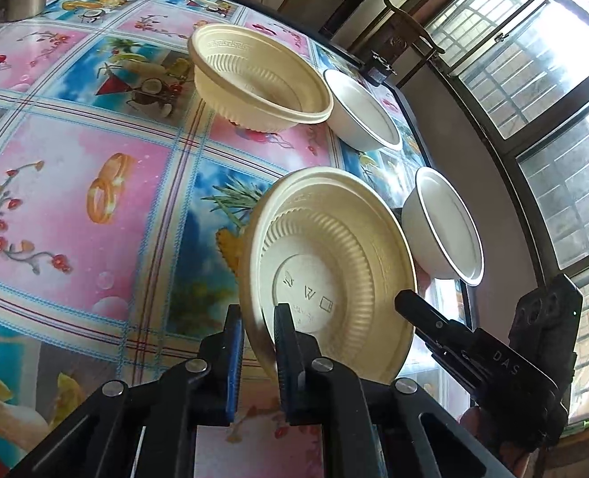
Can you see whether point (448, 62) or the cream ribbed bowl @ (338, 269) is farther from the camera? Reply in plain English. Of point (448, 62) and the cream ribbed bowl @ (338, 269), the one with the larger depth is point (448, 62).
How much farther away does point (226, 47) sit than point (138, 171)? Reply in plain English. Relative to the camera, point (226, 47) is deeper than point (138, 171) by 2.9in.
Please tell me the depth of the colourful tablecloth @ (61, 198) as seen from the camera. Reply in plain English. The camera's distance to the colourful tablecloth @ (61, 198) comes out to 4.6in.
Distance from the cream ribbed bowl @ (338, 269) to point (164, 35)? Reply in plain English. As the crow flies, point (164, 35) to the cream ribbed bowl @ (338, 269) is 12.3in.
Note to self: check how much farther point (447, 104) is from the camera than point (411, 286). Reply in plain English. The camera's distance to point (447, 104) is greater than its distance to point (411, 286) by 38.4in.
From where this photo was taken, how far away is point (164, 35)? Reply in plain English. From where the picture was taken, point (164, 35) is about 8.9in away.
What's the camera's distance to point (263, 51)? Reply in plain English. Relative to the camera, point (263, 51) sits at a depth of 9.7in.
